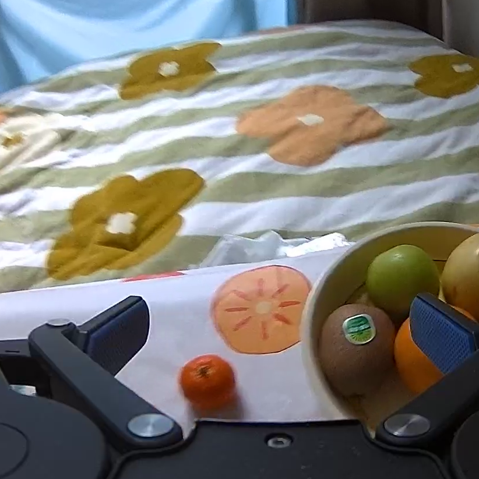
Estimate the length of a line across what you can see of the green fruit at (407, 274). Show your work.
Real span ≈ 4.9 cm
Opposite edges: (373, 301), (430, 257)
Apparent span = √((430 − 373)² + (301 − 257)²) = 72 px
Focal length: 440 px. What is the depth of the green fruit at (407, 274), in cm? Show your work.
Depth = focal length × real span ÷ apparent span = 440 × 4.9 ÷ 72 = 29.9 cm
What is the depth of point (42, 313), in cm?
33.8
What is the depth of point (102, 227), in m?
0.692
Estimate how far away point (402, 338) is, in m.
0.253
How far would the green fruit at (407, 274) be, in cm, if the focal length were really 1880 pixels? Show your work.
Depth = focal length × real span ÷ apparent span = 1880 × 4.9 ÷ 72 = 127.9 cm
